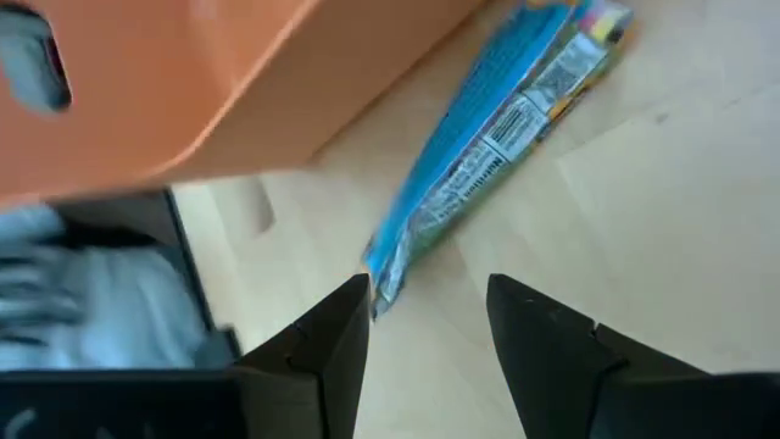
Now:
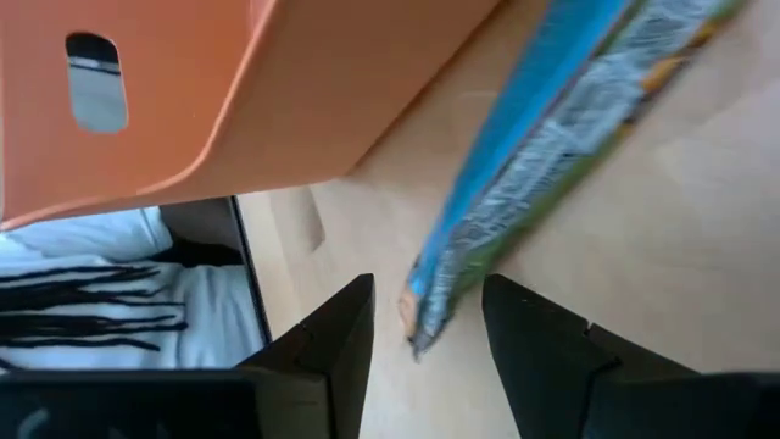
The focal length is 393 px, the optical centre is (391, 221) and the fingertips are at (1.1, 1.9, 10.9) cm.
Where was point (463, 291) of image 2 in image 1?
[413, 265]
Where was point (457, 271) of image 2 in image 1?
[410, 249]
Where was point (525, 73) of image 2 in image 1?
[467, 96]
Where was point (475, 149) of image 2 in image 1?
[427, 151]
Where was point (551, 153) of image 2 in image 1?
[485, 159]
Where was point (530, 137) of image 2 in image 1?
[471, 147]
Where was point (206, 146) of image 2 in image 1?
[198, 140]
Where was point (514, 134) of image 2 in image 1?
[459, 144]
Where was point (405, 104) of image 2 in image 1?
[364, 106]
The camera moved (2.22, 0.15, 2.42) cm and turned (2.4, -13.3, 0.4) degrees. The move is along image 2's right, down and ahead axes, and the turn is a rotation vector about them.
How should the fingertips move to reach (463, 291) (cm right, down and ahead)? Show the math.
Match in image 1: (413, 265)
Lens distortion: small
With the camera's turn undone = (413, 265) rotated by (-2.4, 13.3, -0.4) degrees = (508, 284)
Parallax in x = 508 − 463 = 45 px
Pixels from centre = 508 − 391 = 117 px
Depth = (focal length × move right − pixels from centre × move ahead) / parallax = (393 × 2.22 − 117 × 2.42) / 45 = (872.46 − 283.14) / 45 = 589.32 / 45 = 13.1 cm
Right of the camera = (x − centre x) × depth / focal length = (463 − 391) × 13.1 / 393 = 2.4 cm
Down from the camera = (y − centre y) × depth / focal length = (291 − 221) × 13.1 / 393 = 2.3 cm
From the fingertips = (right, down, depth) − fingertips = (2.4, 2.3, 13.1) − (1.1, 1.9, 10.9) = (1.3, 0.4, 2.2) cm
Between the fingers? no
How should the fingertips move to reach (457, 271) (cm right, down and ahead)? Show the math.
Match in image 1: (410, 249)
Lens distortion: small
With the camera's turn undone = (410, 249) rotated by (-2.4, 13.3, -0.4) degrees = (505, 267)
Parallax in x = 505 − 457 = 48 px
Pixels from centre = 505 − 391 = 114 px
Depth = (focal length × move right − pixels from centre × move ahead) / parallax = (393 × 2.22 − 114 × 2.42) / 48 = (872.46 − 275.88) / 48 = 596.58 / 48 = 12.4 cm
Right of the camera = (x − centre x) × depth / focal length = (457 − 391) × 12.4 / 393 = 2.1 cm
Down from the camera = (y − centre y) × depth / focal length = (271 − 221) × 12.4 / 393 = 1.6 cm
From the fingertips = (right, down, depth) − fingertips = (2.1, 1.6, 12.4) − (1.1, 1.9, 10.9) = (1.0, -0.3, 1.5) cm
Between the fingers? maybe
